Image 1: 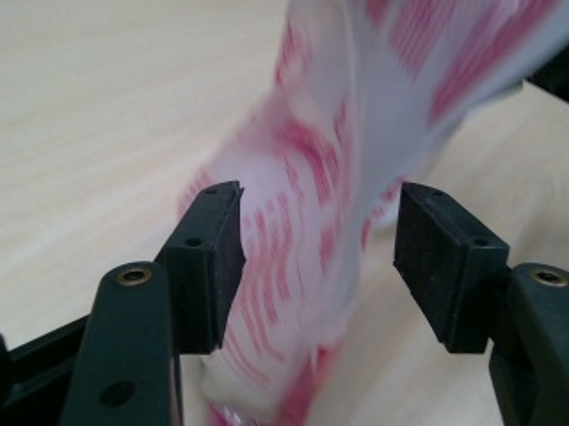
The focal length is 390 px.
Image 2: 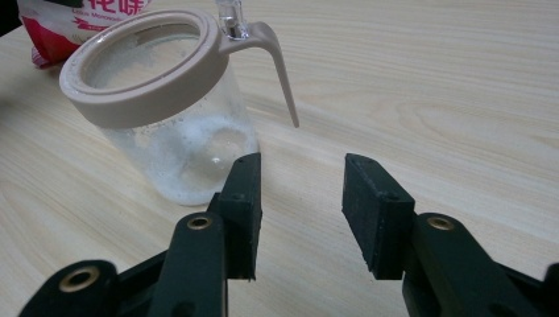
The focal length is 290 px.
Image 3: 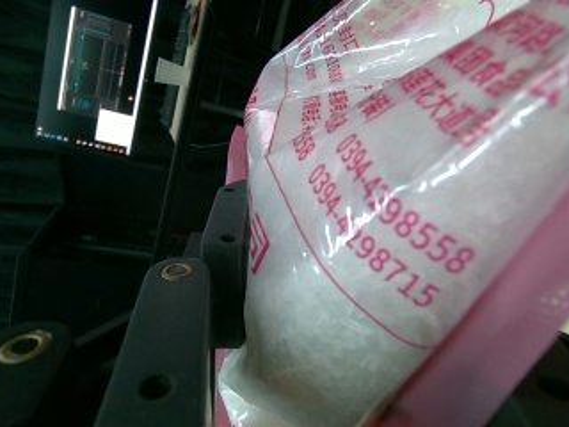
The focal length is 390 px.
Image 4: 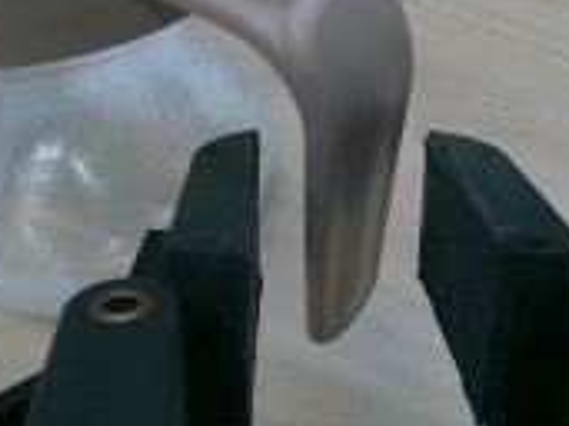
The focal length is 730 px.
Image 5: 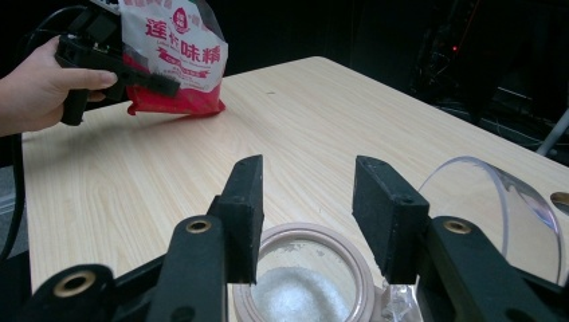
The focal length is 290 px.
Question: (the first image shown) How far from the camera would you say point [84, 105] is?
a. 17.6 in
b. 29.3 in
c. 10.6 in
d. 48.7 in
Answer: c.

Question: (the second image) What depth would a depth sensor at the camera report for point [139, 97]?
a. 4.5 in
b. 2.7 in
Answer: a.

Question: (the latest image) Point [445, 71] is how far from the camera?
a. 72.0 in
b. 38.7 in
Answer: a.

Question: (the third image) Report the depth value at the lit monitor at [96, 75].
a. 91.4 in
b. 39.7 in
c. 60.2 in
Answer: c.

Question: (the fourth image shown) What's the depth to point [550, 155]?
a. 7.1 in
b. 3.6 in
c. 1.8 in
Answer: a.

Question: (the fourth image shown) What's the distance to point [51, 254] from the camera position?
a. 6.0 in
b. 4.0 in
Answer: a.

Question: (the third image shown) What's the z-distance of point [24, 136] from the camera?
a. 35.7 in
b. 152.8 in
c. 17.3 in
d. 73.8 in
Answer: d.

